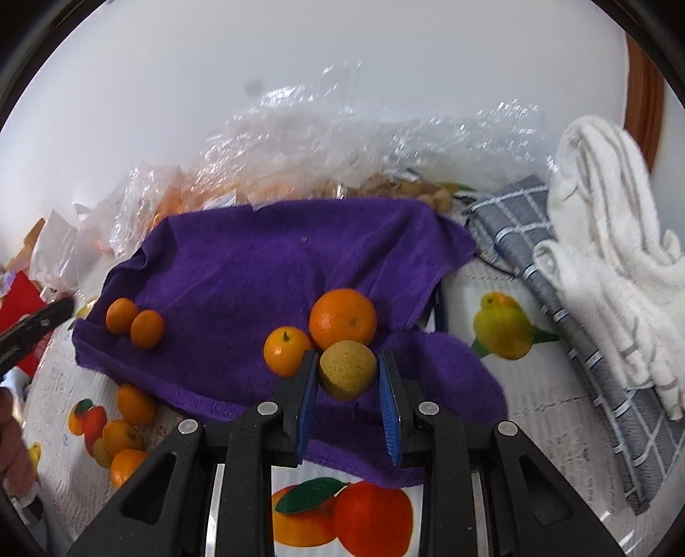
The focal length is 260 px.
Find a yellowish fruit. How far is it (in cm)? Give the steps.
Position in the image: (348, 370)
Opposite edges: (323, 388), (369, 350)
Span in the image = sqrt((369 - 323)**2 + (388 - 350)**2) = 60 px
True span ~ 2.6 cm
Depth = focal length * true span / span in the image = 260 * 2.6 / 60 = 11.3 cm
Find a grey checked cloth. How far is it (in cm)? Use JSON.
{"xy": [510, 221], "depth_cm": 20.1}
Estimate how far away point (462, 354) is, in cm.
12.4
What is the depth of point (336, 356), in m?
0.11
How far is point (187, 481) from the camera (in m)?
0.04
